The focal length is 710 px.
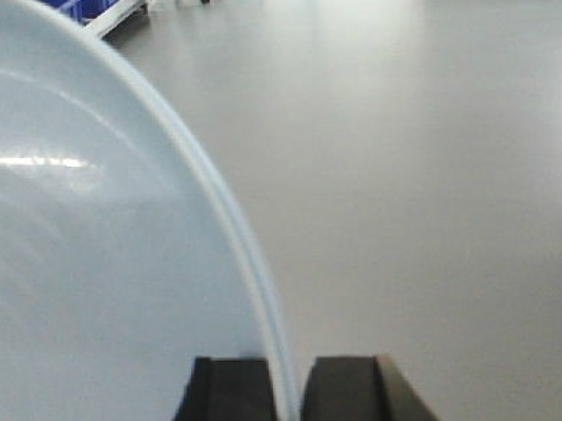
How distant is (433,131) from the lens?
239.1 centimetres

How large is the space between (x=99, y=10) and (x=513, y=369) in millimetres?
2598

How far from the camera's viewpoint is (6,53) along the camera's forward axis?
0.546ft

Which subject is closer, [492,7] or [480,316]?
[480,316]

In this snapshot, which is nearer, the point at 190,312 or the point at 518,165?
the point at 190,312

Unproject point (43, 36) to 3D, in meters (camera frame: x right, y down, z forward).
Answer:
(-0.048, -0.035, 0.148)

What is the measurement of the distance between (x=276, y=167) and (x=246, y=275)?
7.193ft

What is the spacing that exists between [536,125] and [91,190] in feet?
7.663

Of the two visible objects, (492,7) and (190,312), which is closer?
(190,312)

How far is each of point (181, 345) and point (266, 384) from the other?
69mm

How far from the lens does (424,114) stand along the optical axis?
250.7 cm

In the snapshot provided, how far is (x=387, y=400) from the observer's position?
0.101 m

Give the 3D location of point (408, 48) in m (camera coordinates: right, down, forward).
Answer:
(0.541, -0.692, 3.090)

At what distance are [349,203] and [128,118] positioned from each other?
1936 mm

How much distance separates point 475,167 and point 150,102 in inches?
82.97

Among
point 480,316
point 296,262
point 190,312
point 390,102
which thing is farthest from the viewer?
point 390,102

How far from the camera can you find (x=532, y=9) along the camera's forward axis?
3305mm

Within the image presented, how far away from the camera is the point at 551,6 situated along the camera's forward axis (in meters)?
3.288

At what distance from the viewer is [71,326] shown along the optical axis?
176 millimetres

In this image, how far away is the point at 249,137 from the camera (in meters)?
2.530

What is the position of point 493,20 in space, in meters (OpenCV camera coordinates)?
(0.941, -0.843, 3.235)

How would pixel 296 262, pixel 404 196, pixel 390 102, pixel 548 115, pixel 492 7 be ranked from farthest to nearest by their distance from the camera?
pixel 492 7
pixel 390 102
pixel 548 115
pixel 404 196
pixel 296 262

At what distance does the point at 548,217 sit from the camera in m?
1.886
